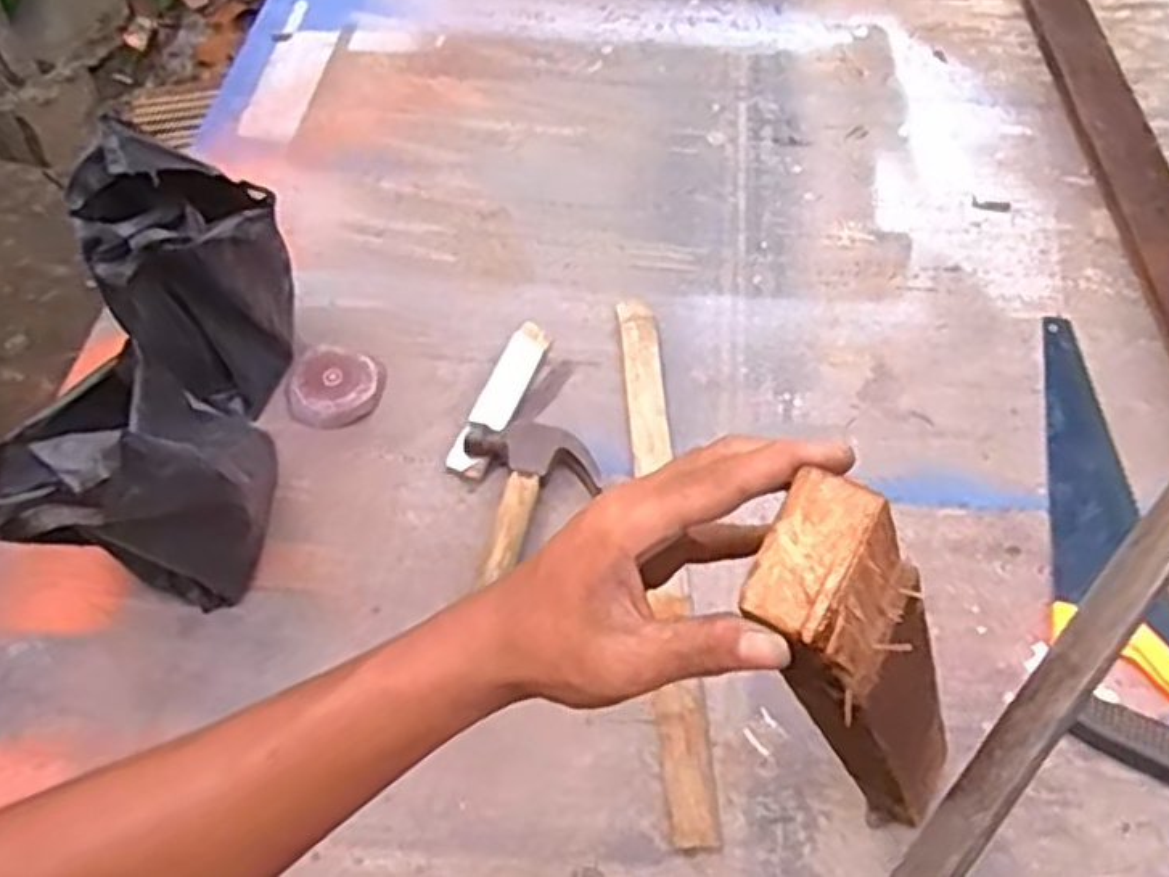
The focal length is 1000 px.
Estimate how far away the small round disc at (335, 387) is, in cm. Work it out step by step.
Opposite edges: (285, 385), (384, 385)
Real size: about 9.1 cm
Size in the image = 384 - 285 = 99 px
Depth = focal length * real size / size in the image = 1000 * 9.1 / 99 = 91.9 cm
